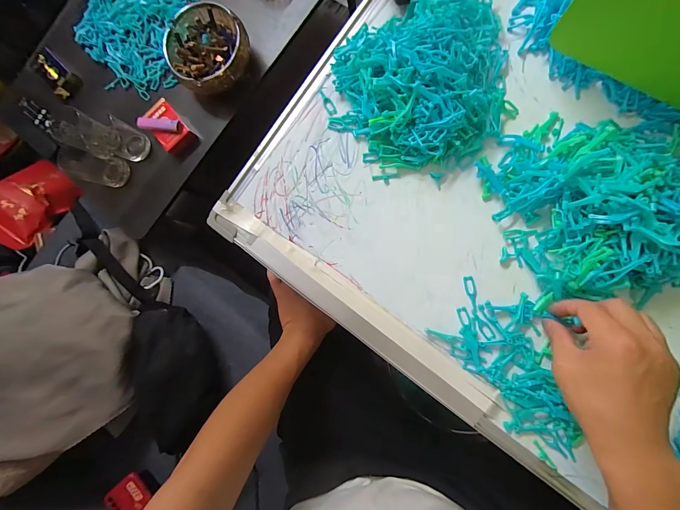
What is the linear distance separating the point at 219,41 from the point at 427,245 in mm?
488

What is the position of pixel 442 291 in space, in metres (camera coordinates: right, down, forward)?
(0.125, 0.044, 0.383)

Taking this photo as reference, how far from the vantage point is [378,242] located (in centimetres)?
39.7

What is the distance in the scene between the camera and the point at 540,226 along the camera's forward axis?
0.37m

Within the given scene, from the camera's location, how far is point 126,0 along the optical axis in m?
0.60

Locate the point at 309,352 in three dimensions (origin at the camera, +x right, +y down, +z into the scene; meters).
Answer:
(-0.044, 0.141, 0.456)

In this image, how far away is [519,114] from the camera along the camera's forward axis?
0.38 meters

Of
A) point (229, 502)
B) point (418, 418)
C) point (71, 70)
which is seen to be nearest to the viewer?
point (229, 502)

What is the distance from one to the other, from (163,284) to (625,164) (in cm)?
74.7

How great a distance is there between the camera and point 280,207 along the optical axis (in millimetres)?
415

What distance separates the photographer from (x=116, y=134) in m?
0.57

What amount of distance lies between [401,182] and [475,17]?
0.703 ft

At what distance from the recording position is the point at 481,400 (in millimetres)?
357

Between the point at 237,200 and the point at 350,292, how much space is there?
19.3 cm

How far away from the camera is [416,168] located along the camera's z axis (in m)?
0.39

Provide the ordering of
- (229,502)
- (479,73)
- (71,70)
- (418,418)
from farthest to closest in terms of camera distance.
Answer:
(71,70), (418,418), (479,73), (229,502)

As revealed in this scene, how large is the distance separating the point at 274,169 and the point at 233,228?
0.10 meters

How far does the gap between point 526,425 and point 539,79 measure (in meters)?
0.41

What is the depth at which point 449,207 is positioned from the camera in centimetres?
38.5

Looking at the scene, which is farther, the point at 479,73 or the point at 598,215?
the point at 479,73

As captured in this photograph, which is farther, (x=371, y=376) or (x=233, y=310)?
(x=233, y=310)

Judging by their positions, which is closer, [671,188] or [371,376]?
[671,188]

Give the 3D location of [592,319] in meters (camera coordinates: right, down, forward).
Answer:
(0.233, 0.060, 0.292)
